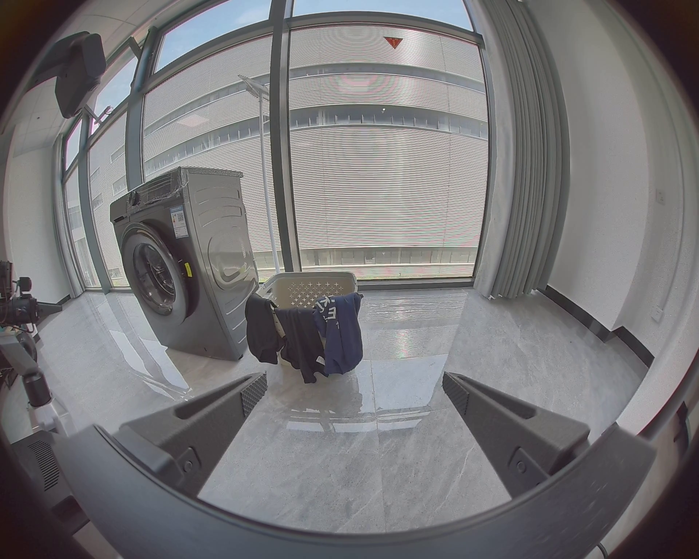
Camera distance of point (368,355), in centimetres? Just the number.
83.1
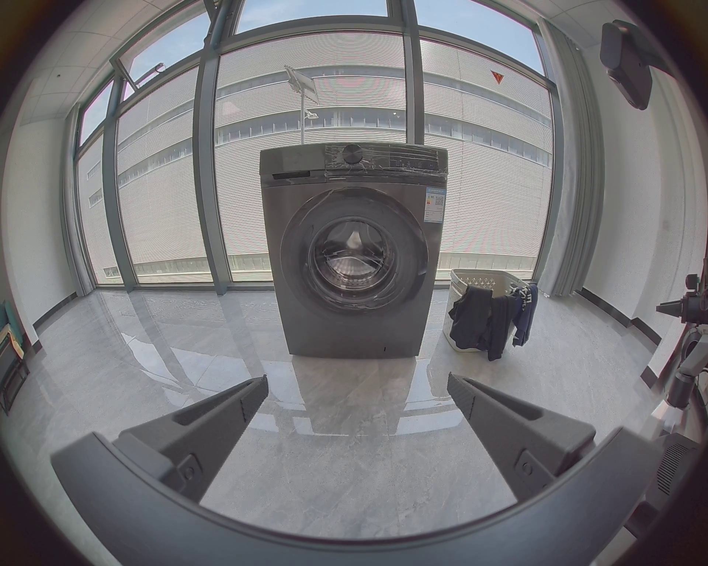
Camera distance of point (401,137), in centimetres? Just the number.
106.9
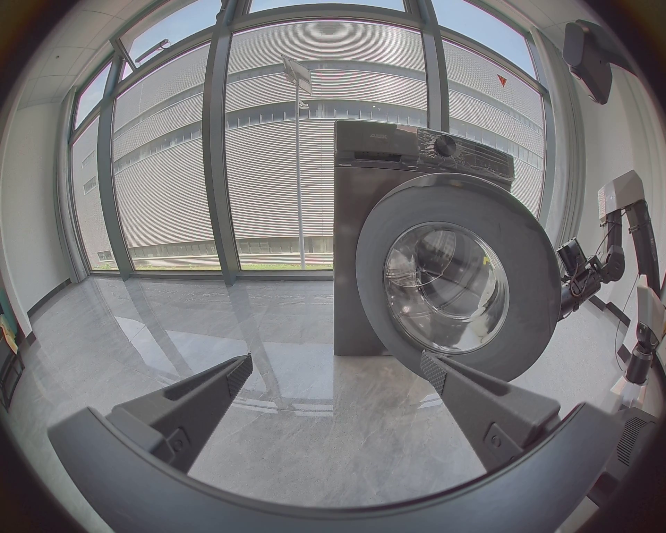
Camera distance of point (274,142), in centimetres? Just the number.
101.1
